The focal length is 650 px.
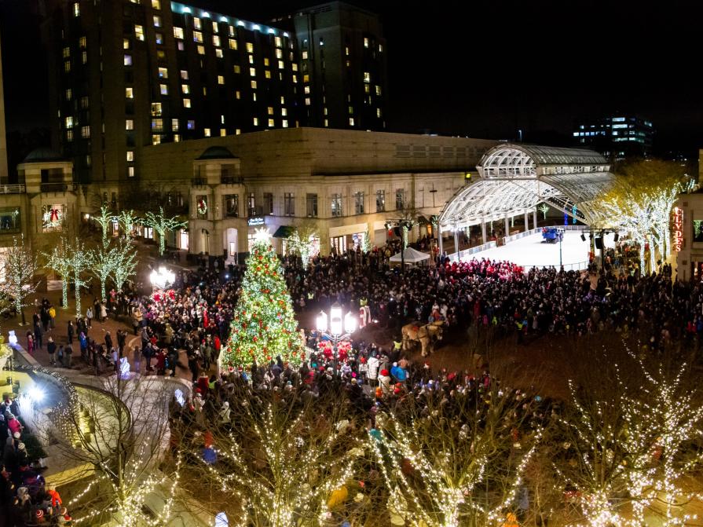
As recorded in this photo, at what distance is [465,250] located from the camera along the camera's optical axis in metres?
46.0

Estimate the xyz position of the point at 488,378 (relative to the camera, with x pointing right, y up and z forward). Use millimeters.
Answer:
(3458, -2903, 16381)

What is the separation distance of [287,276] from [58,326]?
36.9 ft

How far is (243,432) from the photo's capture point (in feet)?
43.5

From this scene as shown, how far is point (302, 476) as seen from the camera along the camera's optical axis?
11015mm

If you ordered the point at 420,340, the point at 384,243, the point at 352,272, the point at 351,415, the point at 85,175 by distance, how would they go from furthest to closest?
the point at 85,175 > the point at 384,243 > the point at 352,272 > the point at 420,340 > the point at 351,415

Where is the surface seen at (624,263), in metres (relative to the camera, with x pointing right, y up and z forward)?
(16.78, 0.00, 39.93)

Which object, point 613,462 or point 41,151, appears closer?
point 613,462

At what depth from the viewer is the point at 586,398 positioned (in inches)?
584

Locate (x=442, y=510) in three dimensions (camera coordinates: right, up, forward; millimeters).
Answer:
(1460, -3966, 10367)

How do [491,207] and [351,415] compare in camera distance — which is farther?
[491,207]

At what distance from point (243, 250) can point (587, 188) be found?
25852 mm

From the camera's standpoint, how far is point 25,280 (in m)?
35.2

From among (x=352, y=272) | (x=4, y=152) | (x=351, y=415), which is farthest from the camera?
(x=4, y=152)

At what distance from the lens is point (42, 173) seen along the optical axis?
154ft

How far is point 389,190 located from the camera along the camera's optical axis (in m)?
53.8

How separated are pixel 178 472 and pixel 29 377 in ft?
38.1

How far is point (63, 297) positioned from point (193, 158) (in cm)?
2550

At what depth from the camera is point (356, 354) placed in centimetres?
2150

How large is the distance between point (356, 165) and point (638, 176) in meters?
21.1

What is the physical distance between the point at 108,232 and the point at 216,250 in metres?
13.1

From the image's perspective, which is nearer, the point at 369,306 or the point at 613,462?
the point at 613,462

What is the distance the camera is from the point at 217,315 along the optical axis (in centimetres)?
2554
